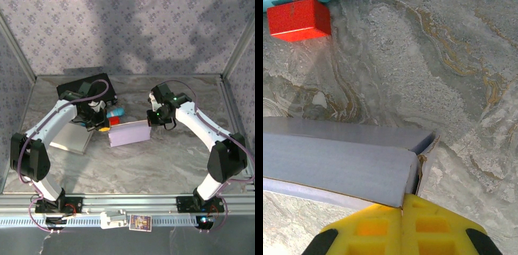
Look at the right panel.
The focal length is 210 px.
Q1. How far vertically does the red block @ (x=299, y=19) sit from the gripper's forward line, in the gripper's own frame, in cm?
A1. Up by 8.2 cm

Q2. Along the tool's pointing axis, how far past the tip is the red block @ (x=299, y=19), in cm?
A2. 17.7 cm

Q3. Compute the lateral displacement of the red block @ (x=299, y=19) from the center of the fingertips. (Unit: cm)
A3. Left by 10.7 cm

